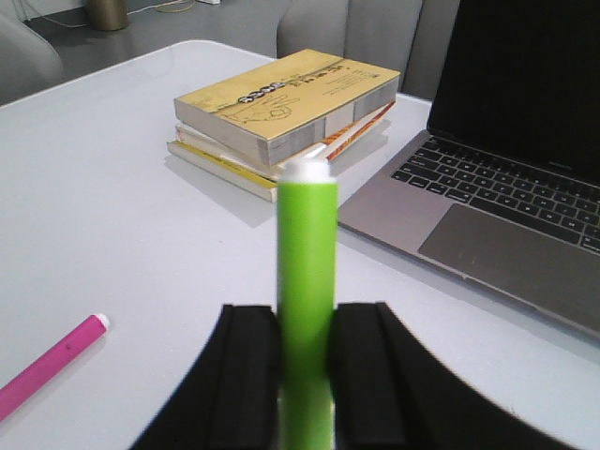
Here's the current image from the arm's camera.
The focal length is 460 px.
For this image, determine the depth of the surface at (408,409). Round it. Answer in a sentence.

It's roughly 8 cm from the lens.

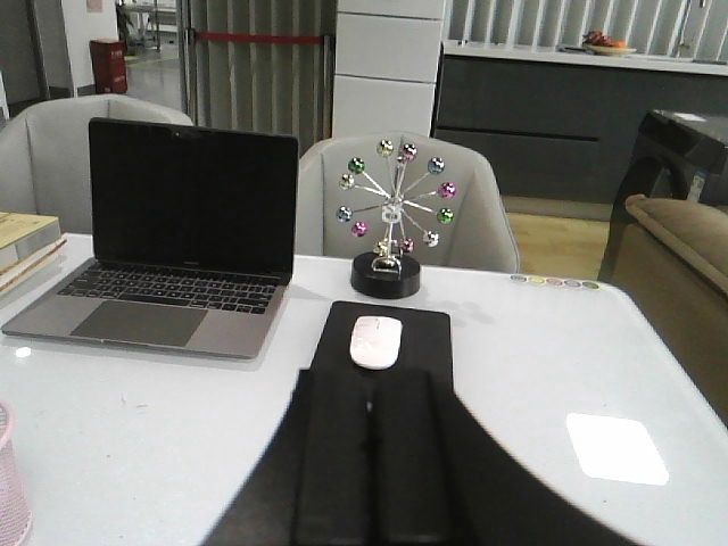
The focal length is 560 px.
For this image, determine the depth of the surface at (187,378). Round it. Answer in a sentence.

It's roughly 61 cm from the lens.

